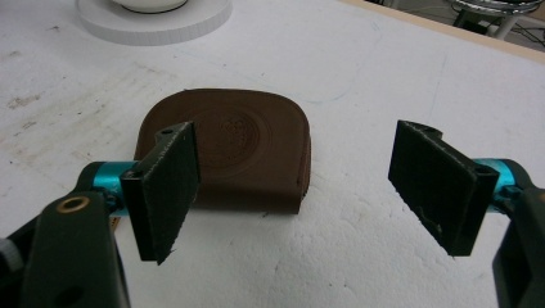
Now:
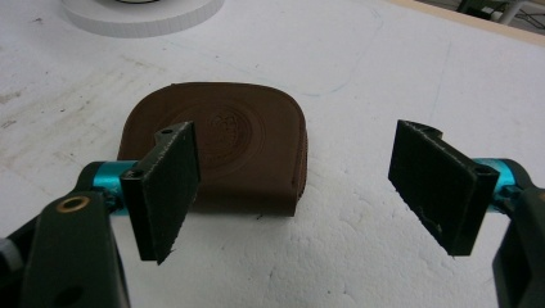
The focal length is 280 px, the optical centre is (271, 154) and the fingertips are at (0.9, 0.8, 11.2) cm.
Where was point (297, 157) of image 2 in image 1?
[301, 159]
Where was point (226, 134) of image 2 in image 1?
[236, 137]
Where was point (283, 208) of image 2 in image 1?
[288, 206]
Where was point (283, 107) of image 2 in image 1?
[288, 112]
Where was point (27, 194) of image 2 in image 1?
[48, 190]
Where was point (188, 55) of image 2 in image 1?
[197, 63]
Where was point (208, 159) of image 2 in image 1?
[219, 160]
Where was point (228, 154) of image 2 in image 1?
[237, 156]
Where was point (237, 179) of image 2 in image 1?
[245, 178]
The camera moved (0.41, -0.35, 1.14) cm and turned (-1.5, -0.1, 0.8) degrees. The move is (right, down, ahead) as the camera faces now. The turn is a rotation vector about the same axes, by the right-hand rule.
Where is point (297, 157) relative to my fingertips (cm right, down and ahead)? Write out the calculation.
In image 1: (301, 159)
Lens distortion: small
With the camera's turn undone = (301, 159) rotated by (1.5, 0.1, -0.8) degrees = (302, 151)
Disparity in y = 151 - 157 = -6 px, too small to triangulate
Depth by eye ≈ 15.4 cm
Right of the camera = (x - centre x) · depth / focal length = (297 - 271) · 15.4 / 280 = 1.4 cm
Down from the camera = (y - centre y) · depth / focal length = (157 - 154) · 15.4 / 280 = 0.2 cm
From the fingertips = (right, down, depth) - fingertips = (1.4, 0.2, 15.4) - (0.9, 0.8, 11.2) = (0.5, -0.6, 4.2) cm
Between the fingers? no
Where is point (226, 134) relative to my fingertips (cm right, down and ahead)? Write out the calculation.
In image 1: (236, 137)
Lens distortion: small
With the camera's turn undone = (236, 137) rotated by (1.5, 0.1, -0.8) degrees = (236, 130)
Disparity in x = 236 - 226 = 10 px
Pixels from centre = 236 - 271 = -35 px
Depth = (focal length · move right - pixels from centre · move ahead) / disparity = (280 · 0.41 - (-35) · 1.14) / 10 = (114.8 - (-39.9)) / 10 = 154.7 / 10 = 15.5 cm
Right of the camera = (x - centre x) · depth / focal length = (226 - 271) · 15.5 / 280 = -2.5 cm
Down from the camera = (y - centre y) · depth / focal length = (134 - 154) · 15.5 / 280 = -1.1 cm
From the fingertips = (right, down, depth) - fingertips = (-2.5, -1.1, 15.5) - (0.9, 0.8, 11.2) = (-3.4, -1.9, 4.3) cm
Between the fingers? no
